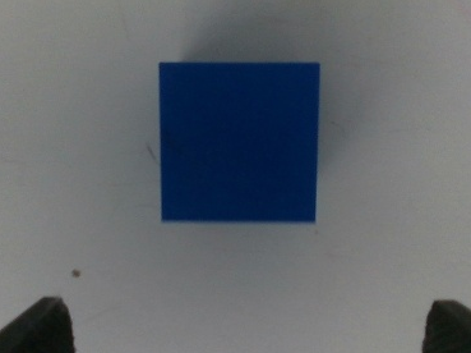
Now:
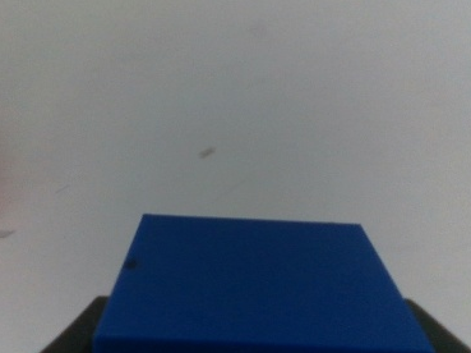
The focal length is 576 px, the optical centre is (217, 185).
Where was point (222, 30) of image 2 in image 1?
[75, 141]
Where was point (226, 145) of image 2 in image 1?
[70, 261]
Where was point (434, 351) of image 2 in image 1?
on the gripper
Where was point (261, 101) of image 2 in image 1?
[111, 222]
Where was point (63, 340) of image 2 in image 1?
on the gripper
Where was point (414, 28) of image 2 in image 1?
hidden
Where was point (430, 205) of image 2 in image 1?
out of view
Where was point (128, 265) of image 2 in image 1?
on the gripper
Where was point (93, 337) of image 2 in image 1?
on the gripper
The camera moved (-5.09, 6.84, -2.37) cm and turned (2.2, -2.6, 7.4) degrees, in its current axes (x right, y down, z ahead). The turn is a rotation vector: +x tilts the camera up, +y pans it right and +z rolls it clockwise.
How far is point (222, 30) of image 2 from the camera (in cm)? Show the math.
Match in image 1: (75, 141)
Lens distortion: small
Without the rotation = (75, 141) rotated by (-2.2, 2.6, -7.4) degrees = (100, 180)
Parallax in y = 180 - 30 = 150 px
Pixels from centre = 180 - 185 = -5 px
Depth = (focal length · move down - pixels from centre · move ahead) / parallax = (576 · 6.84 - (-5) · (-2.37)) / 150 = (3939.84 - 11.85) / 150 = 3927.99 / 150 = 26.2 cm
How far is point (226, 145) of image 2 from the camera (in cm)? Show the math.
Match in image 1: (70, 261)
Lens distortion: small
Without the rotation = (70, 261) rotated by (-2.2, 2.6, -7.4) degrees = (109, 299)
Parallax in y = 299 - 145 = 154 px
Pixels from centre = 299 - 185 = 114 px
Depth = (focal length · move down - pixels from centre · move ahead) / parallax = (576 · 6.84 - 114 · (-2.37)) / 154 = (3939.84 - (-270.18)) / 154 = 4210.02 / 154 = 27.3 cm
